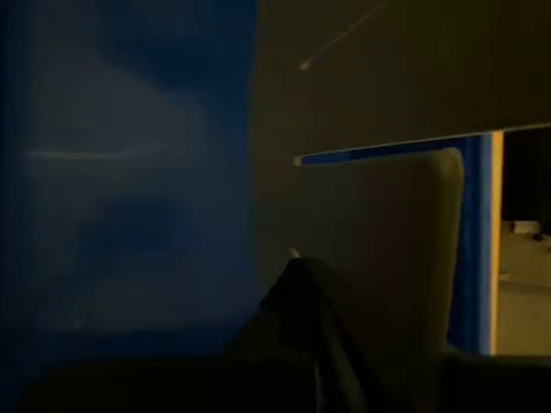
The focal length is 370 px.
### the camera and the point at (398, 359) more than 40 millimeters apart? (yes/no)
yes

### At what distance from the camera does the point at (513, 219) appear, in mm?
1599 millimeters

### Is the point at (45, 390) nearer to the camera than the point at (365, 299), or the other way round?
the point at (45, 390)

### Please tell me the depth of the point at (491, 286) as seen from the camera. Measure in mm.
336 millimeters

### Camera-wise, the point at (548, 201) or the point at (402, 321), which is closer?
the point at (402, 321)

